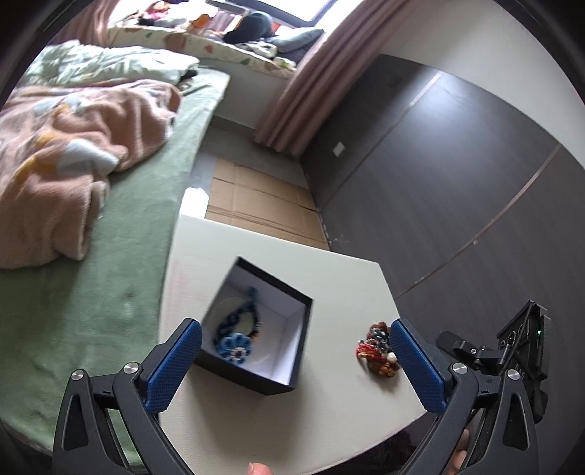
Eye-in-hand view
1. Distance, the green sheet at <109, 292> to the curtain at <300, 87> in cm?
157.5
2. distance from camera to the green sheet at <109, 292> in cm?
18.2
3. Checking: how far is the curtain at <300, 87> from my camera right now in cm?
121.3
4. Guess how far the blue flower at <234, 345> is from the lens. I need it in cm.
21.5
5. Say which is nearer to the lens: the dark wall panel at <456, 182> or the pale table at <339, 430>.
pale table
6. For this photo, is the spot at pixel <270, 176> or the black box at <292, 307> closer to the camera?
black box at <292, 307>
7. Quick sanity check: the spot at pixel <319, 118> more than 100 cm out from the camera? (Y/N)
Y
